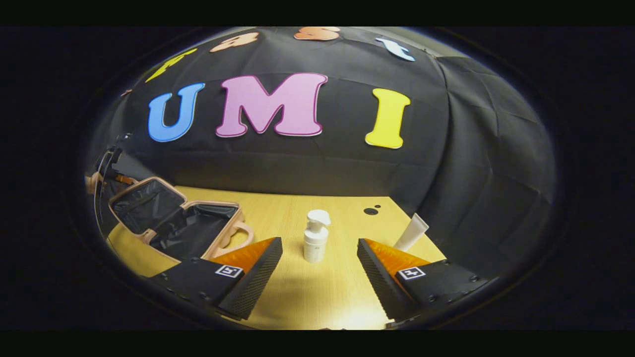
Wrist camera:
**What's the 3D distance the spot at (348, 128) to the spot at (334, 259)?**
Around 44.0cm.

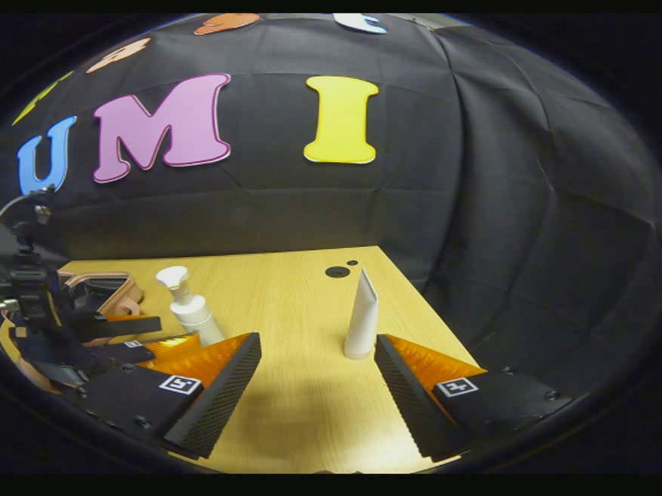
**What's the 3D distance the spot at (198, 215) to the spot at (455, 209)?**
Around 70.9cm.

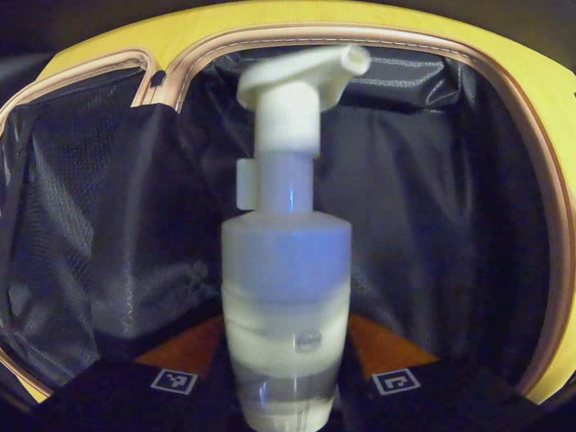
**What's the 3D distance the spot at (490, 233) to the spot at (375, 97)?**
Around 13.2cm.

